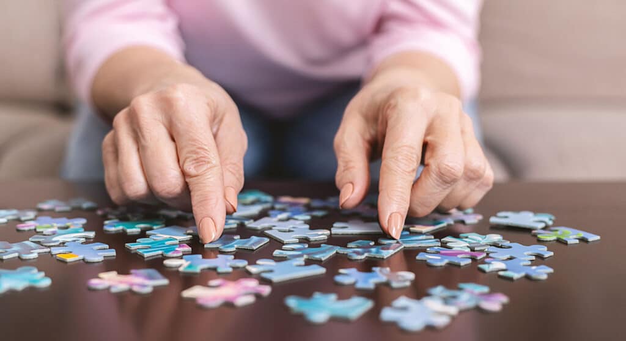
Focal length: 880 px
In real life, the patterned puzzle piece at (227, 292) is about 1 inch long.
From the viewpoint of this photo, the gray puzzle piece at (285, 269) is 12 inches away.
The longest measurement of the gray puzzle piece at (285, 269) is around 1 inch.
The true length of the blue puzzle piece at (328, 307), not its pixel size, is 1 inch.
